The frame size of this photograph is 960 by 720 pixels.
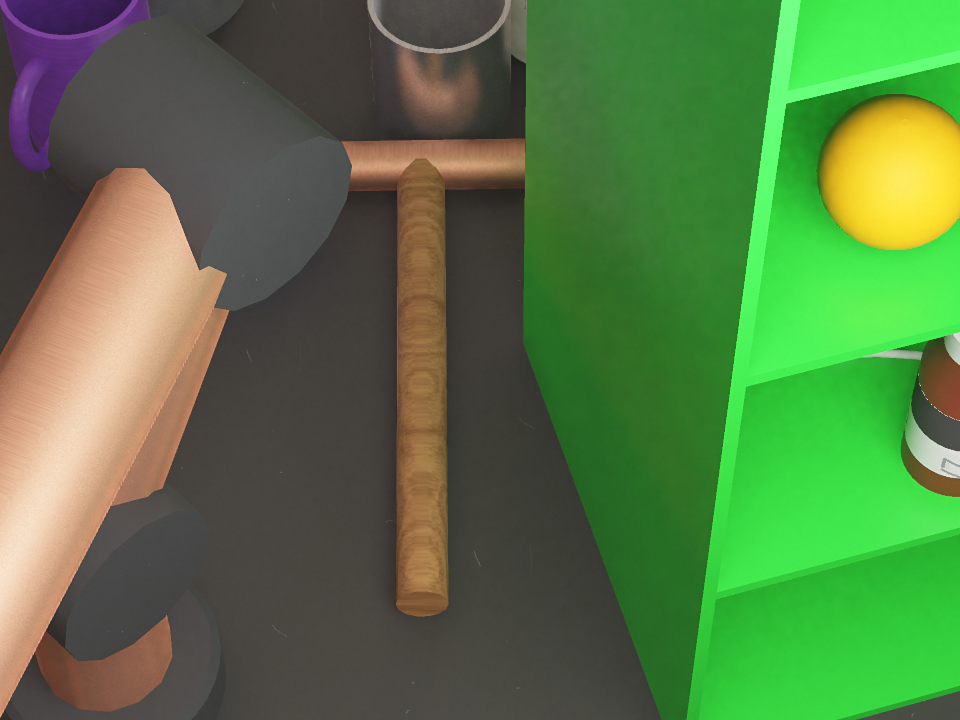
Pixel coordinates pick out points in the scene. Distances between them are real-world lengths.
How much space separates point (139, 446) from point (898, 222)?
287 mm

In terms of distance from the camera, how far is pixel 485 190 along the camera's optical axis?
138.0 centimetres

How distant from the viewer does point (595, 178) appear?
1.061m

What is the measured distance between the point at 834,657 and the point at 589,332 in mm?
204

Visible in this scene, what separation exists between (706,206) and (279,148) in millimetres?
163

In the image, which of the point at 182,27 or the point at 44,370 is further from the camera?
the point at 182,27

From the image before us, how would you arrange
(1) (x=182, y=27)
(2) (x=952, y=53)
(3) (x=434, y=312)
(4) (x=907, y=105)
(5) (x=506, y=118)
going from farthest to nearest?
(5) (x=506, y=118) → (3) (x=434, y=312) → (1) (x=182, y=27) → (4) (x=907, y=105) → (2) (x=952, y=53)

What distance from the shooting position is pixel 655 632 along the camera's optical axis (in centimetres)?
116.9

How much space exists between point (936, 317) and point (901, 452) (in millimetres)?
163

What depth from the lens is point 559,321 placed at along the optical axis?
3.981ft

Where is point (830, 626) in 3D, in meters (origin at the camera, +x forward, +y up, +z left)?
(1.226, -0.126, -0.166)

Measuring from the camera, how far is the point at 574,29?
1.031 m

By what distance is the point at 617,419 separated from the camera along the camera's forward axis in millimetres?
1136

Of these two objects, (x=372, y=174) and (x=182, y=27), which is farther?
(x=372, y=174)

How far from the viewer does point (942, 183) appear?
36.01 inches

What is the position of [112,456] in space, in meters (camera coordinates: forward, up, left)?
(0.930, -0.035, 0.132)

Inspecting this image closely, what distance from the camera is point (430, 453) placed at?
1259 mm

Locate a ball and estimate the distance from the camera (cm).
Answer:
(892, 171), 91.1 cm
